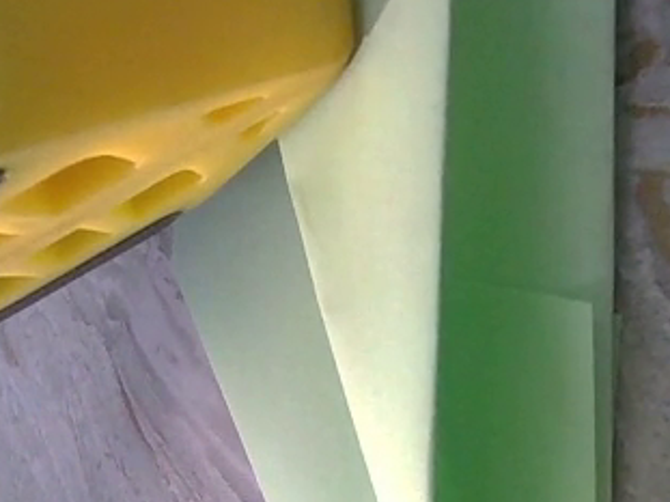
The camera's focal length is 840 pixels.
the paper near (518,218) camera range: 87 millimetres
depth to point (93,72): 68 millimetres
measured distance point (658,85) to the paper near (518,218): 20 millimetres
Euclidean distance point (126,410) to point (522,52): 125 millimetres
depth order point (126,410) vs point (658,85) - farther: point (126,410)
